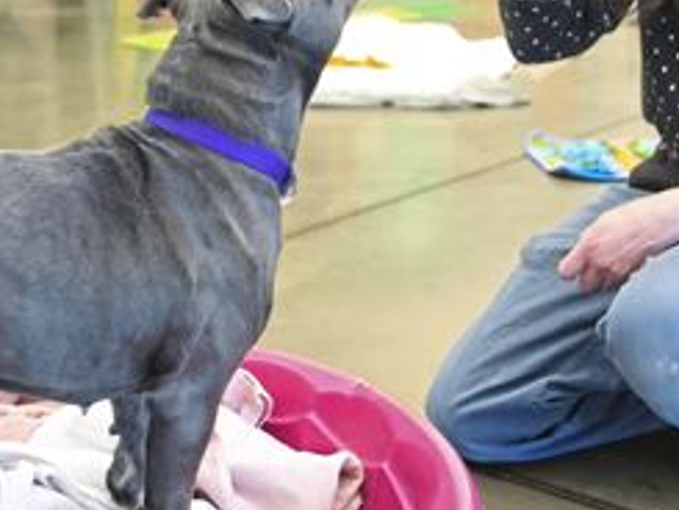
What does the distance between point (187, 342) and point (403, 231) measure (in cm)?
188

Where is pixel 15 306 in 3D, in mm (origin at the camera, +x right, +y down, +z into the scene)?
(-308, 49, 1375)

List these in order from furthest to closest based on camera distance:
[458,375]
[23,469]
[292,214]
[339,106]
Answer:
[339,106] > [292,214] > [458,375] > [23,469]

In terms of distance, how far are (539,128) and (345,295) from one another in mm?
1699

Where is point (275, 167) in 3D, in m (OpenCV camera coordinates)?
(-0.07, -0.09, 1.51)

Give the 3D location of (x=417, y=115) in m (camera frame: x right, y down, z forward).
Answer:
(0.24, -0.44, 4.57)

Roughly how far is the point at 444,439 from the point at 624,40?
441 centimetres

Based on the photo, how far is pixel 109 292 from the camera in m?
1.42

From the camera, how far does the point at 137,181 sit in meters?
1.47

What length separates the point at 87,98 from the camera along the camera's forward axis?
15.2ft

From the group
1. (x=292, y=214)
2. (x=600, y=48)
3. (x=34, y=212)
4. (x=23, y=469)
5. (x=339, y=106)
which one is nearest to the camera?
(x=34, y=212)

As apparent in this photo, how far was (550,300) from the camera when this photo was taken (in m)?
2.20

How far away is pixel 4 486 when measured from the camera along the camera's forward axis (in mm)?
1803

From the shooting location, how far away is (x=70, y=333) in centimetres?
141

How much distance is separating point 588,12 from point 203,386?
3.08 ft

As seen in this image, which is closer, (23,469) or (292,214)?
(23,469)

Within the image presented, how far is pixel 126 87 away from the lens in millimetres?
4810

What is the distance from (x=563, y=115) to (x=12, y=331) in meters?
3.44

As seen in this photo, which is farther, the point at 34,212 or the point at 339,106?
the point at 339,106

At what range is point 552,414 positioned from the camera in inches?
84.9

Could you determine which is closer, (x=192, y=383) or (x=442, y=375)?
(x=192, y=383)

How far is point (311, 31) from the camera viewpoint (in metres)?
1.45

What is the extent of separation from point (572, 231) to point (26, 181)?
1.08 m
